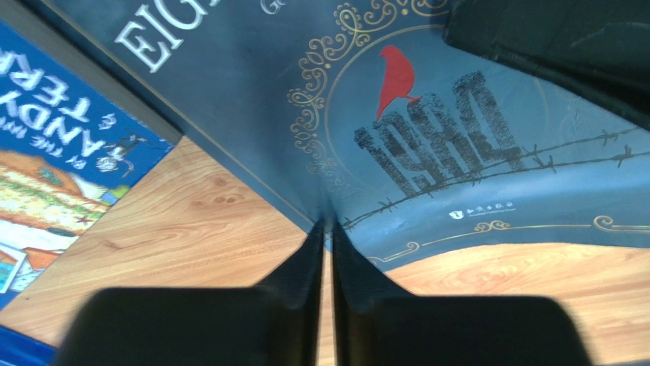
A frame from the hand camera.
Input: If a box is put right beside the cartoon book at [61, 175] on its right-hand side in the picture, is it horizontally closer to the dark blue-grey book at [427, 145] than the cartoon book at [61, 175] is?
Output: yes
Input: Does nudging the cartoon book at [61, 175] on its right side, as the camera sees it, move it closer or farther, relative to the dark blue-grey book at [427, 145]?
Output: farther
